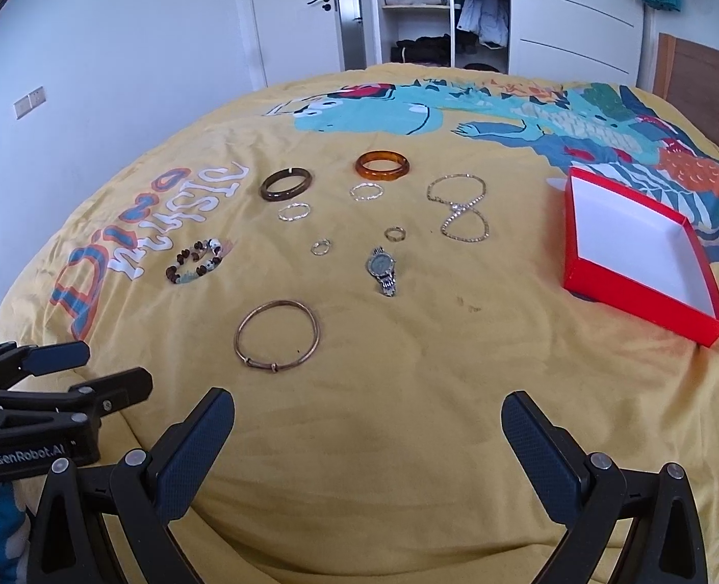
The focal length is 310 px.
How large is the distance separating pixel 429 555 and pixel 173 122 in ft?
7.11

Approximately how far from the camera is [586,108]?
2.238 feet

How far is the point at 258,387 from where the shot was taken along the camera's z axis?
0.21 meters

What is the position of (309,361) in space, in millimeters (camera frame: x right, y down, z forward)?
(-37, 51, 226)

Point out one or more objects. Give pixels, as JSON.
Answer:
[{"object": "dark bangle", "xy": [286, 184]}, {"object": "chain necklace", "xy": [459, 208]}, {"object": "amber bangle", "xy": [383, 165]}, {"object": "open wardrobe", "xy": [428, 15]}, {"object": "wooden headboard", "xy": [713, 86]}, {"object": "thin gold bangle", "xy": [278, 336]}]

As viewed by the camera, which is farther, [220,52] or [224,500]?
[220,52]

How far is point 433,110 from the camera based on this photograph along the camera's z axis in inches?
23.56

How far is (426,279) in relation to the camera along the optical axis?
271 mm

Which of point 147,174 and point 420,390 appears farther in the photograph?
point 147,174

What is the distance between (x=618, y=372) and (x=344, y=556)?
23.4 cm

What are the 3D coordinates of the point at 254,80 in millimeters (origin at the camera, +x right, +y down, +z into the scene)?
(-847, -1695, 2004)

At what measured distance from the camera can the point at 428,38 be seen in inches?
49.78

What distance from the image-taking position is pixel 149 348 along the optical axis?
0.24 meters

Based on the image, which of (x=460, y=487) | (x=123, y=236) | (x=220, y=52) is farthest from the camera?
(x=220, y=52)

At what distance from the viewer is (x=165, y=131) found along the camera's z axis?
57.13 inches

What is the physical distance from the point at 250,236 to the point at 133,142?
5.401ft

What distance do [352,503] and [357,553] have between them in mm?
32

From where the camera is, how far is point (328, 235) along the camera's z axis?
12.89 inches
